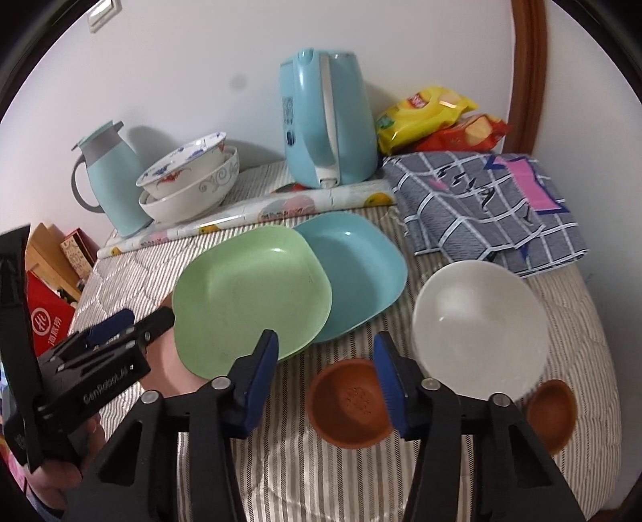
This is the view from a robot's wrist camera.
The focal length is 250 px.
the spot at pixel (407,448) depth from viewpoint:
0.156 metres.
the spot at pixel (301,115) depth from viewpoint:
0.220 metres.
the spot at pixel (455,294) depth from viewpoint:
0.190 metres.
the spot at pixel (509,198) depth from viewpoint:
0.243 metres.
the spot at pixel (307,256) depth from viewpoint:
0.218 metres.
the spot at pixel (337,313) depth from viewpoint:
0.233 metres.
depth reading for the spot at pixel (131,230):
0.384 metres.
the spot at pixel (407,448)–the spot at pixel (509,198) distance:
0.306 metres.
